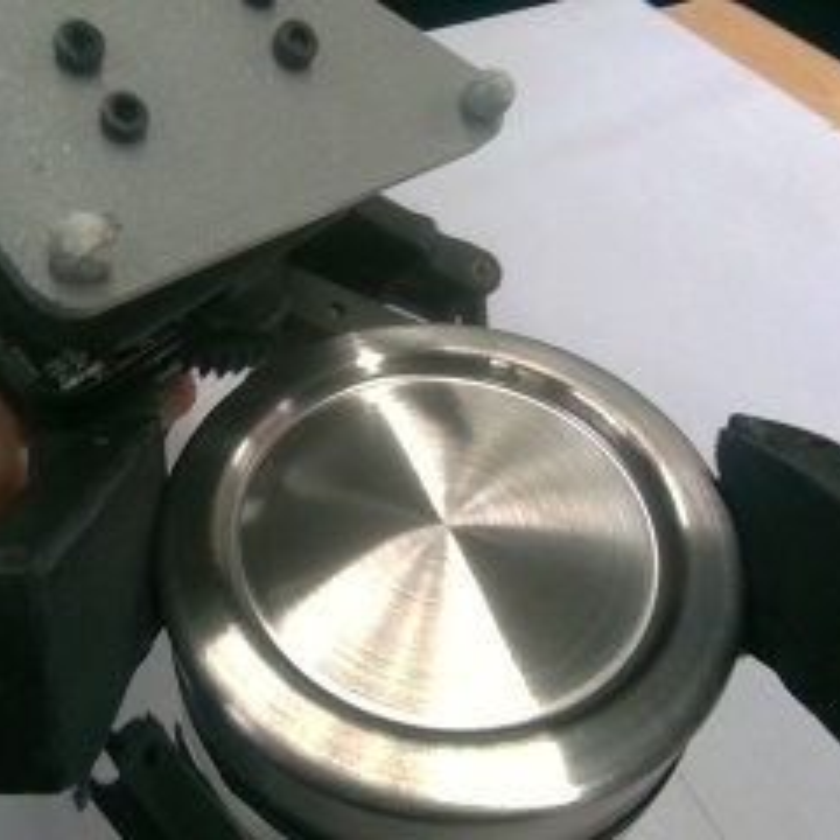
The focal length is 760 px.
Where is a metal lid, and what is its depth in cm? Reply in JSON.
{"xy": [449, 575], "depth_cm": 8.0}
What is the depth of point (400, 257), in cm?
14.7
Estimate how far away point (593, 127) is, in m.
0.423
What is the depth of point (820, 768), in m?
0.217
